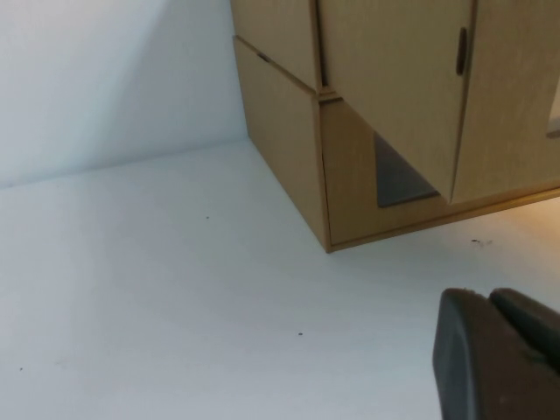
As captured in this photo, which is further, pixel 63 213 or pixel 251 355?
pixel 63 213

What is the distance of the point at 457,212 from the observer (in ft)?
1.61

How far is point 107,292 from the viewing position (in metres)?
0.45

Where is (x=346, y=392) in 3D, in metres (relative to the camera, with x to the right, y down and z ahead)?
(0.044, 0.107, 0.325)

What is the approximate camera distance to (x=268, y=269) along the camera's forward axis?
1.484 feet

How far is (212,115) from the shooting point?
706 mm

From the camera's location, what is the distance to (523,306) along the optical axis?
103 mm

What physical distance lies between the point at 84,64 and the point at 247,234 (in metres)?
0.31

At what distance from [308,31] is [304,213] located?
18.0cm

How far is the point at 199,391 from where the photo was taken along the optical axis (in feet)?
1.11

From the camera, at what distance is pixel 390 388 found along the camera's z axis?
12.79 inches

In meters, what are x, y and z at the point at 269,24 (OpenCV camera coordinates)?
(-0.005, -0.182, 0.501)

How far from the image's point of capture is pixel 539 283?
1.312 ft

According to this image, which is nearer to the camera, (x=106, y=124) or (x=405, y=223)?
(x=405, y=223)

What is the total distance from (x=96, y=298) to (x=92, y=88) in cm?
31.9

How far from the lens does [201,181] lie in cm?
63.2

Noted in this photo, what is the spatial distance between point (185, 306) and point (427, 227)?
227mm

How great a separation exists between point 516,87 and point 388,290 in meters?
0.20

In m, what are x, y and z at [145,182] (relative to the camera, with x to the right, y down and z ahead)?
(-0.157, -0.042, 0.648)

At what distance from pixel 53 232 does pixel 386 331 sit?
0.36 m

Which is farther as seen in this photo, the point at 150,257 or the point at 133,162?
the point at 133,162
